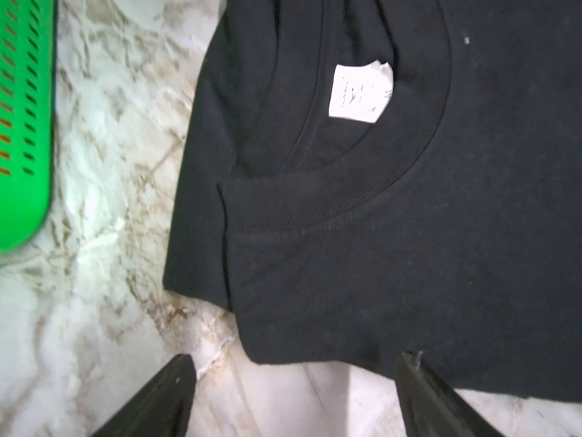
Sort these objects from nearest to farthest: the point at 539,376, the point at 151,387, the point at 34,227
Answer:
the point at 151,387
the point at 539,376
the point at 34,227

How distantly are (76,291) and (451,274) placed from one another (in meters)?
0.205

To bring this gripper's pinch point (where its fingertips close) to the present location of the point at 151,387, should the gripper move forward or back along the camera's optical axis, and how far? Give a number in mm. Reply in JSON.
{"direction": "back", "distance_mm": 21}

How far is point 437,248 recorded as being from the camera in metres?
0.121

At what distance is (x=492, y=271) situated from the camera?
117 millimetres

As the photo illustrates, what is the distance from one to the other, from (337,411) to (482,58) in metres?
0.189

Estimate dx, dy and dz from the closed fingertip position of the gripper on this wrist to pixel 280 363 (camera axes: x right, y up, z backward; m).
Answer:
(-0.008, -0.016, -0.028)

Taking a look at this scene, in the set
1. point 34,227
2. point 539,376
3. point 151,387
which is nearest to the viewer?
point 151,387

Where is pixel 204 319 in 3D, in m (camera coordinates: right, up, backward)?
(-0.047, -0.052, -0.134)

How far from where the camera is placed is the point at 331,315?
4.72 inches

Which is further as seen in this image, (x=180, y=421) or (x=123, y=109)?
(x=123, y=109)

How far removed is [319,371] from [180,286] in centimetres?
8.4

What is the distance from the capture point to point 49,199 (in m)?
0.149

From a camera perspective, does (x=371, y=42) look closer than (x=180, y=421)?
No

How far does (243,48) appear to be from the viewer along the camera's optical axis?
0.448ft

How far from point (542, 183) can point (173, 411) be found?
185 mm

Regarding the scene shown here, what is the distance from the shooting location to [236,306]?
124 millimetres

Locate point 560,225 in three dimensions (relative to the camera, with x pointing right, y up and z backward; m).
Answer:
(0.134, -0.003, -0.116)

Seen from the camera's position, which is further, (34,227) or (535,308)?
(34,227)

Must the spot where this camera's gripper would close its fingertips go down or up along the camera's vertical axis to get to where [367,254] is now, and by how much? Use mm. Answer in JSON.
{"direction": "up", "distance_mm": 36}

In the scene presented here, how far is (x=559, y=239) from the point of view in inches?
4.55

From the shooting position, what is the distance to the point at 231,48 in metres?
0.139

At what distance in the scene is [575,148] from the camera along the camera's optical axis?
4.70 inches

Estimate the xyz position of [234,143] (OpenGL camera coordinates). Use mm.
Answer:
(-31, 38, -135)

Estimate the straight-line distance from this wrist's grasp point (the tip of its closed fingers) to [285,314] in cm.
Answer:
2.9

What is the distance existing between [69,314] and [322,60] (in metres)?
0.195

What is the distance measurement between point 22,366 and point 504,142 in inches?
11.31
